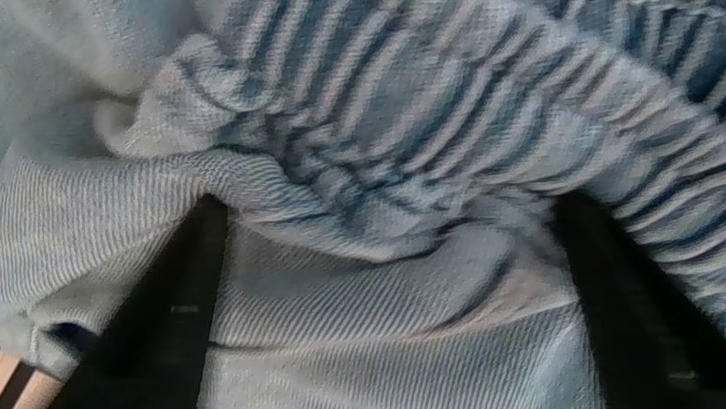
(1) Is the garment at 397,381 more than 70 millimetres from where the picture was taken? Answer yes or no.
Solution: yes
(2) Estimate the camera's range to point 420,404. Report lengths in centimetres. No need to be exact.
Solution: 11 centimetres
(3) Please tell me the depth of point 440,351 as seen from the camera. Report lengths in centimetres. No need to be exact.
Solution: 11 centimetres
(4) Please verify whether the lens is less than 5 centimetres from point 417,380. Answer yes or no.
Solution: no
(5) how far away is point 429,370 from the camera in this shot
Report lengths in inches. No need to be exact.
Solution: 4 inches
